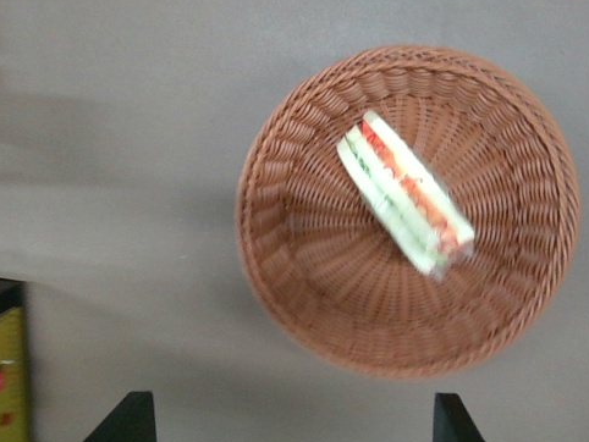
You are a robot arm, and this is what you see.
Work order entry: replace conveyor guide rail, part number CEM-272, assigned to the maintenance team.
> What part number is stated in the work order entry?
CEM-272
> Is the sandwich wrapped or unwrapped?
The sandwich appears to be wrapped in clear plastic.
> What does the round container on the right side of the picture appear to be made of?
Woven wicker
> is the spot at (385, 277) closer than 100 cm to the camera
yep
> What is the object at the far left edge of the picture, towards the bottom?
It is a partly visible yellow and black object with red markings.
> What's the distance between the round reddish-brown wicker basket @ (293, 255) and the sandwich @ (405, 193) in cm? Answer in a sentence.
It's about 14.9 cm.
